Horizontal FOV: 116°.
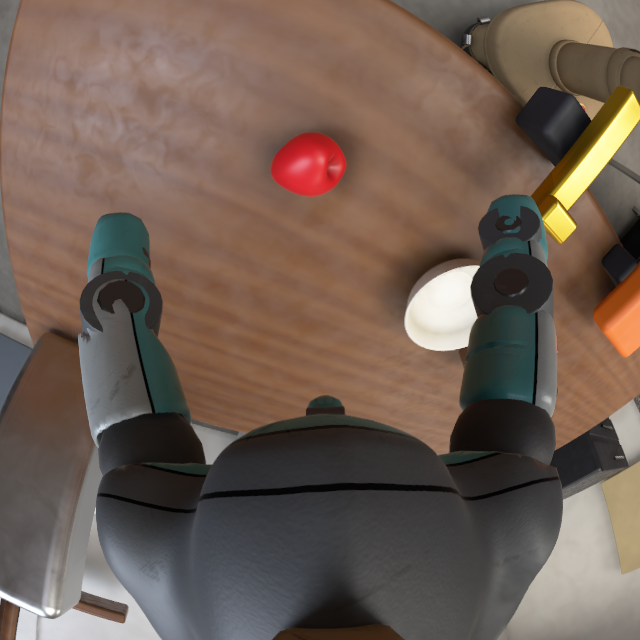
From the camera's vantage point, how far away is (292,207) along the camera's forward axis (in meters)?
0.329

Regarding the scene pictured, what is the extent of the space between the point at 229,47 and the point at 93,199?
0.241 metres

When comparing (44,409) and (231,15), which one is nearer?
(231,15)

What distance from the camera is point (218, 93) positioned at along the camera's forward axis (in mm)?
236

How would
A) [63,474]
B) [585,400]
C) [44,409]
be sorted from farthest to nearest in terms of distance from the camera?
[585,400], [44,409], [63,474]

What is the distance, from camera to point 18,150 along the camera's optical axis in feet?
0.750

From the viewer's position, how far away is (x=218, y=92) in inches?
9.24

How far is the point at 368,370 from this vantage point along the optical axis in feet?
1.785

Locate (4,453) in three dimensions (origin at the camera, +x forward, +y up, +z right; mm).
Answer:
(280, -207, -490)

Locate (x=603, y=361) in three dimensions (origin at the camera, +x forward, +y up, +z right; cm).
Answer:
(57.1, -10.6, 72.4)

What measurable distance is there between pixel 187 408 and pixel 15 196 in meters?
0.490

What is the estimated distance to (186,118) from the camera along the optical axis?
0.250m

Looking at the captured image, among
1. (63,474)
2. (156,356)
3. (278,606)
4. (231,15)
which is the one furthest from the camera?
(63,474)

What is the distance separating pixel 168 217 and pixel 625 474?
3941mm

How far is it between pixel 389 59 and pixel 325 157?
12.2 centimetres

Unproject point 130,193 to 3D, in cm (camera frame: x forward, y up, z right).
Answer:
(30.2, 14.8, -22.1)

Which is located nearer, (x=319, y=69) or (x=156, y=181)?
(x=319, y=69)

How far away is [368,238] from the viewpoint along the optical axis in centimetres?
35.9

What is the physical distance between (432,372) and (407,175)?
37.5cm

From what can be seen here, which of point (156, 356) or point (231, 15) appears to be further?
point (231, 15)

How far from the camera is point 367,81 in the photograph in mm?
232

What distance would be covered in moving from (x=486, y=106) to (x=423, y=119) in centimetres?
7.2

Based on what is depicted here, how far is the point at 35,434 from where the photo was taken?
1.093 ft
